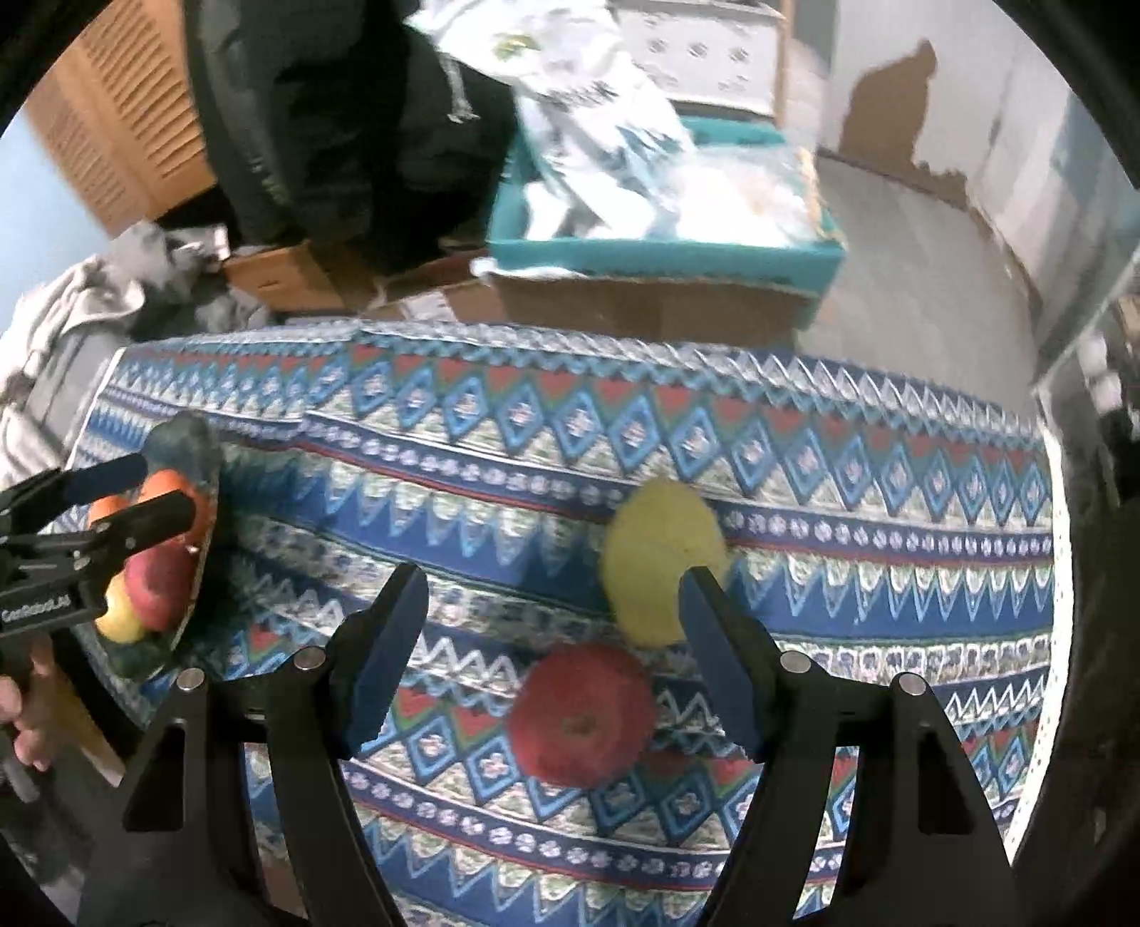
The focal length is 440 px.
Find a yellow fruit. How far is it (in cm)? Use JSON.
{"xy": [662, 533], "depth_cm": 18.6}
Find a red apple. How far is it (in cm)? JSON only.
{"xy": [583, 716], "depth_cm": 16.1}
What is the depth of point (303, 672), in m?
0.067
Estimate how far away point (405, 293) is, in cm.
72.7
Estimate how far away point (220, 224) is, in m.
0.717
